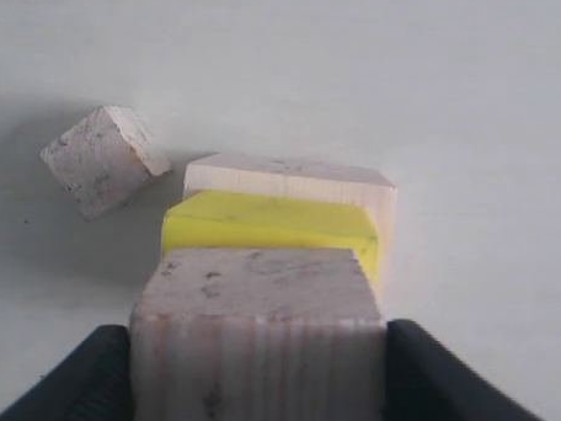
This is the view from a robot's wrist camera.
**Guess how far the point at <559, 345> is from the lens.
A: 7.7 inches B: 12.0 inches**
B

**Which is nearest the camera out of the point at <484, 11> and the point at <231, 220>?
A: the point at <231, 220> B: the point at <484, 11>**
A

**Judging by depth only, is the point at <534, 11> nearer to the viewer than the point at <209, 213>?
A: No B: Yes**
A

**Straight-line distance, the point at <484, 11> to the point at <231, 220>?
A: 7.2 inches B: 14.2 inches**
A

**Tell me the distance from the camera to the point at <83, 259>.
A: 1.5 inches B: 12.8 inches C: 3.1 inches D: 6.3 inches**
B

